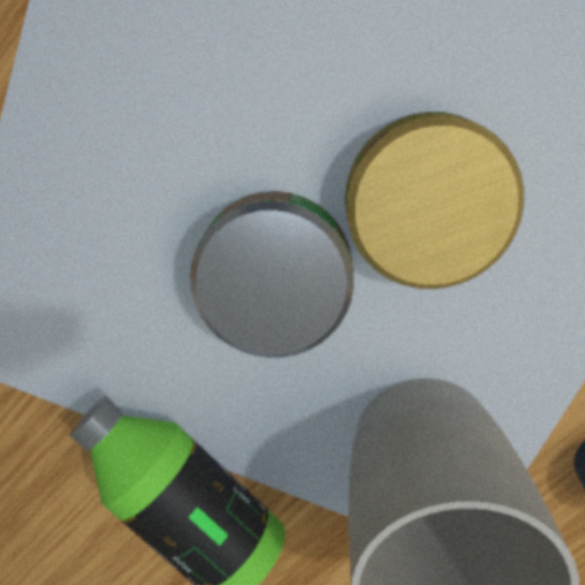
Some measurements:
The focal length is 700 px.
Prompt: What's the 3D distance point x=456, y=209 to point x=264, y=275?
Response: Approx. 3.9in.

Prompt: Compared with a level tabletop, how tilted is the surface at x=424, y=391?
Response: Approx. 83°.

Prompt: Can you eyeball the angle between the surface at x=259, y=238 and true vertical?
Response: Approx. 90°.

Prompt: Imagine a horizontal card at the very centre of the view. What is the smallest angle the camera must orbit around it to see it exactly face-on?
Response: Approx. 19°.

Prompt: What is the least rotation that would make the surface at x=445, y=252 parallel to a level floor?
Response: Approx. 0°.

